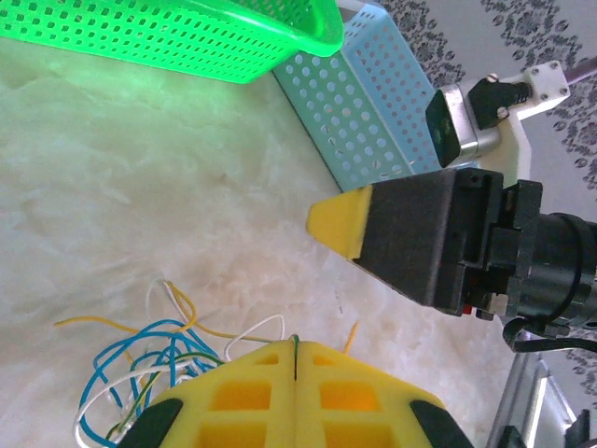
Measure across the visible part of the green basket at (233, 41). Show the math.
True size ≈ 22.7 cm
Edge pixels: (27, 41), (341, 41)
Apparent size = 341 - 27 = 314 px
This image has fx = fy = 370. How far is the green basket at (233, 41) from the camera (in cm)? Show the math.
Depth = focal length · true size / apparent size = 370 · 22.7 / 314 = 26.7 cm
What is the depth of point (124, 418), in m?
0.185
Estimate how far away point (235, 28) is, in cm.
25.2
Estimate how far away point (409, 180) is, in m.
0.156
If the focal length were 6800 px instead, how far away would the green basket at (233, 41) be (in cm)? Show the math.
Depth = focal length · true size / apparent size = 6800 · 22.7 / 314 = 491.6 cm
